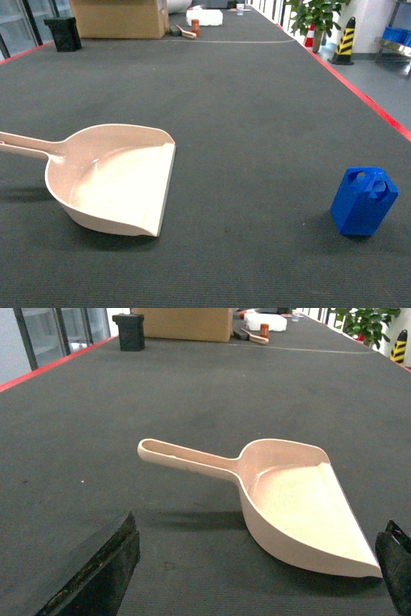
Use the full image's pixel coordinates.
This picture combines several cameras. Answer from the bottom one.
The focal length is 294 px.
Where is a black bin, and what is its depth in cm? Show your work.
Position in the image: (128, 331)
Edge pixels: (118, 332), (143, 332)
Apparent span = 143 - 118 = 25 px
Physical span ≈ 9.8 cm
Distance = focal length · physical span / apparent span = 294 · 9.8 / 25 = 115.2 cm
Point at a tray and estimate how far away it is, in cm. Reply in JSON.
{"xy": [291, 501], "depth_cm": 41.5}
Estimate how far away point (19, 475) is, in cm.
44.8
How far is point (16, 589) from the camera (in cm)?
23.8
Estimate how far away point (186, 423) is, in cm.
65.0
